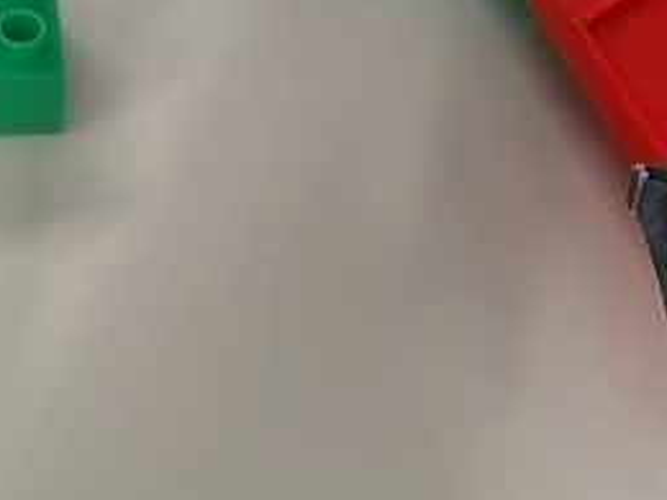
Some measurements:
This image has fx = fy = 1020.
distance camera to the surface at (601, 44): 20 centimeters.
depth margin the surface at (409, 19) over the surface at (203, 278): 5 centimeters.
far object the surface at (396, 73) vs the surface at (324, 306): The surface at (396, 73).
